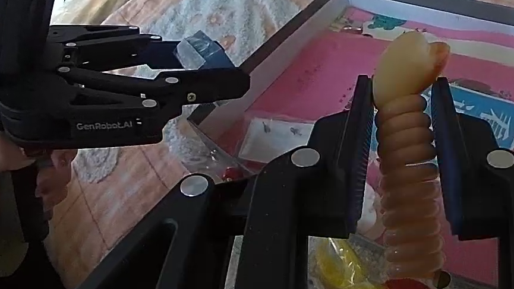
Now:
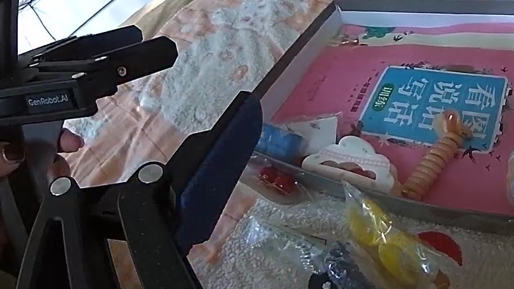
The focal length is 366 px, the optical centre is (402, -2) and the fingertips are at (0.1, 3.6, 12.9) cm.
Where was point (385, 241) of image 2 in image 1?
out of view
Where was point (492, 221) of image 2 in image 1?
[484, 288]
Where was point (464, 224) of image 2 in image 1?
[451, 281]
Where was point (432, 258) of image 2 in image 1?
out of view
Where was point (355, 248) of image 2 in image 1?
out of view
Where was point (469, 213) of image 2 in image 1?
[460, 278]
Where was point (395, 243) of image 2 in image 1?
out of view
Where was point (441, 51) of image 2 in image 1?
[455, 60]
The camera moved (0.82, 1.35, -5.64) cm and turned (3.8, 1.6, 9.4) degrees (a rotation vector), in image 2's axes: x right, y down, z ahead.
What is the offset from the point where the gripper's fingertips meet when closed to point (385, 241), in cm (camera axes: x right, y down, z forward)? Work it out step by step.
Same point in image 1: out of view, so can't triangulate
Estimated depth ≈ 19.0 cm
Right of the camera ≈ -1.1 cm
Down from the camera ≈ 15.0 cm
Offset = (right, down, depth) - fingertips = (-1.1, 15.0, 19.0) - (0.1, 3.6, 12.9) = (-1.2, 11.4, 6.1) cm
Is that point where the fingertips would close? no
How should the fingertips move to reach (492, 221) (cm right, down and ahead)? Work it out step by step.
Same point in image 1: (484, 288)
Lens distortion: too large to triangulate
Estimated depth ≈ 19.0 cm
Right of the camera ≈ 5.6 cm
Down from the camera ≈ 13.8 cm
Offset = (right, down, depth) - fingertips = (5.6, 13.8, 19.0) - (0.1, 3.6, 12.9) = (5.5, 10.2, 6.1) cm
Is that point where the fingertips would close? no
